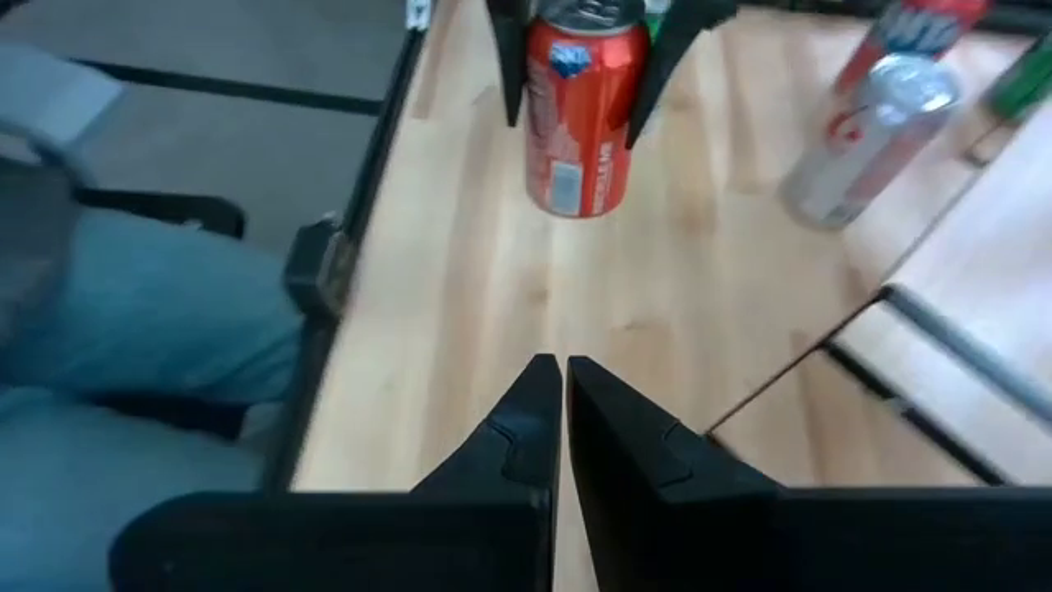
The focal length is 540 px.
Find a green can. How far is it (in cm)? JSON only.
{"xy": [1016, 92], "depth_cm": 50.1}
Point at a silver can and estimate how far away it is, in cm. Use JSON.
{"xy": [890, 120], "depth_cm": 34.7}
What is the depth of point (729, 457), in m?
0.066
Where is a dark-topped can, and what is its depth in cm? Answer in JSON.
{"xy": [589, 40], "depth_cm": 24.7}
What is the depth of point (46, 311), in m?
0.529
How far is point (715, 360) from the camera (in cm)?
37.1
